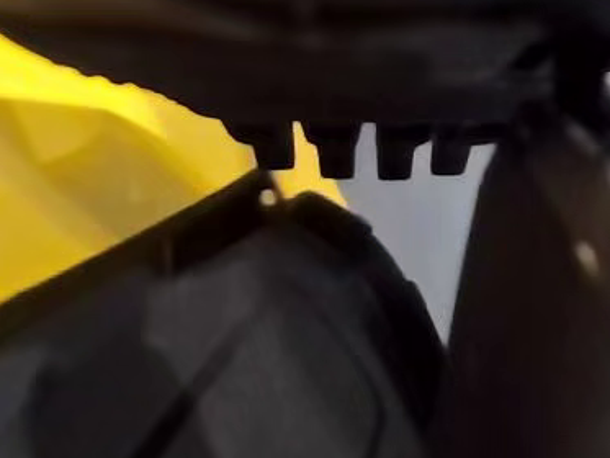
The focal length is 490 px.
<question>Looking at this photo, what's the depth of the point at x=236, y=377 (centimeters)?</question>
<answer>Around 9.5 cm.</answer>
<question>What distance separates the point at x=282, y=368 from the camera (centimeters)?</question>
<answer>Around 10.2 cm.</answer>
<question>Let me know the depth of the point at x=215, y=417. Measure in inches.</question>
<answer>Around 3.5 in.</answer>
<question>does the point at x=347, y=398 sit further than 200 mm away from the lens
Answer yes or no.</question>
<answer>No.</answer>
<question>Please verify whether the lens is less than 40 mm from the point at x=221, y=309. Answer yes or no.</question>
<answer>No.</answer>
